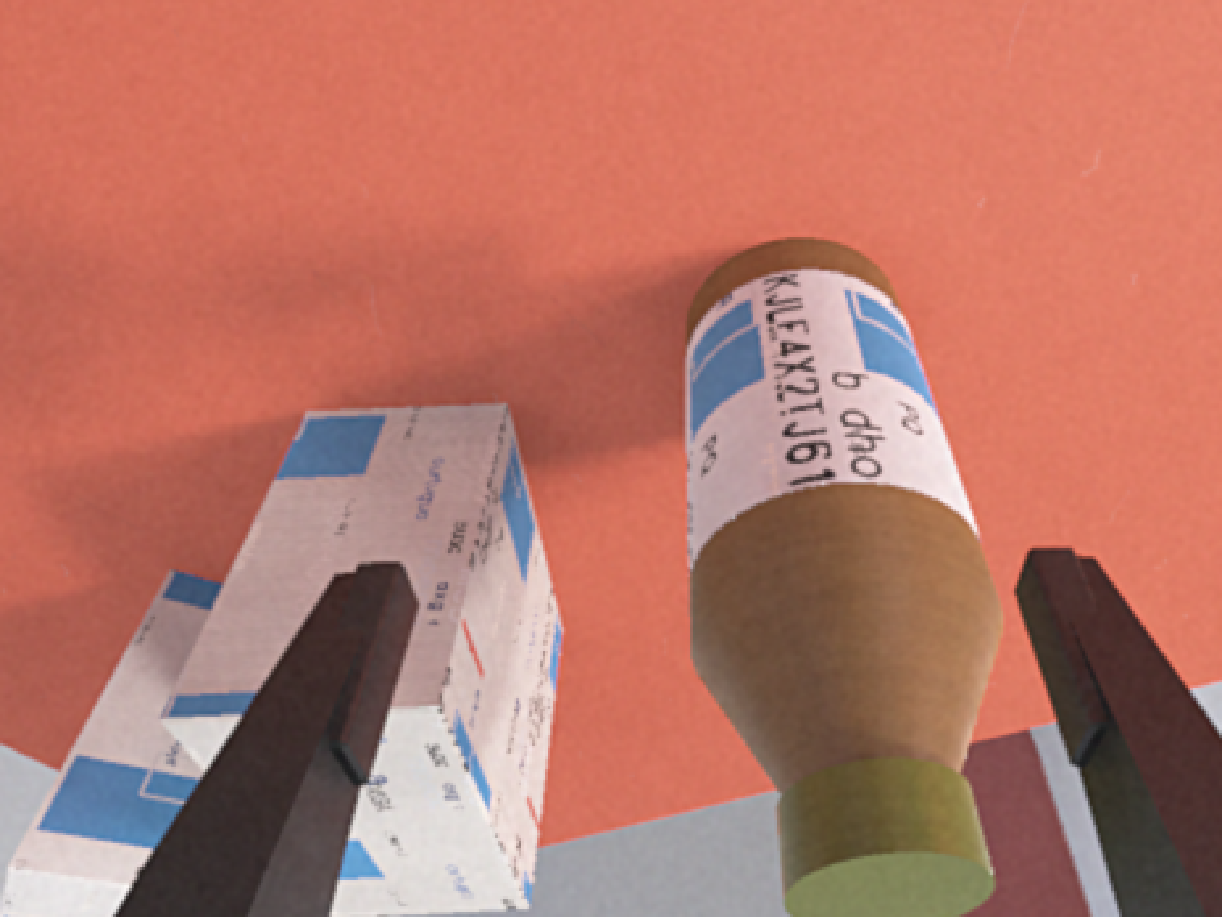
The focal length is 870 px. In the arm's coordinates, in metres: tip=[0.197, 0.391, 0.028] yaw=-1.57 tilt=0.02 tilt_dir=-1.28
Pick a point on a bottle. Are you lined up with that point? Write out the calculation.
Bottle: at (838, 583)
Spot straight below the gripper: (700, 190)
Gap right in the image ≈ 0.019 m
Gap up in the image ≈ -0.016 m
Image right, in the arm's axes = (cos(yaw), sin(yaw)) = (cos(-1.57), sin(-1.57)) = (0.001, -1.000)
Image up, in the arm's axes = (-sin(yaw), cos(yaw)) = (1.000, 0.001)
Move = gap right × image right + gap up × image up = 0.019 × (0.001, -1.000) + (-0.016) × (1.000, 0.001) = (-0.016, -0.019) m
New position = tip + move = (0.197, 0.391) + (-0.016, -0.019) = (0.181, 0.372) m
Length of the move = √((-0.016)² + (-0.019)²) = 0.025 m
Lined up (within 0.02 m)? 0.025 ≥ 0.02, so no
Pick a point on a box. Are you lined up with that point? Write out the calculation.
Box: at (462, 654)
Spot straight below the gripper: (700, 190)
Gap right in the image ≈ -0.054 m
Gap up in the image ≈ -0.067 m
Image right, in the arm's axes = (cos(yaw), sin(yaw)) = (cos(-1.57), sin(-1.57)) = (0.001, -1.000)
Image up, in the arm's axes = (-sin(yaw), cos(yaw)) = (1.000, 0.001)
Move = gap right × image right + gap up × image up = -0.054 × (0.001, -1.000) + (-0.067) × (1.000, 0.001) = (-0.067, 0.054) m
New position = tip + move = (0.197, 0.391) + (-0.067, 0.054) = (0.130, 0.445) m
Length of the move = √((-0.067)² + 0.054²) = 0.086 m
Lined up (within 0.02 m)? 0.086 ≥ 0.02, so no
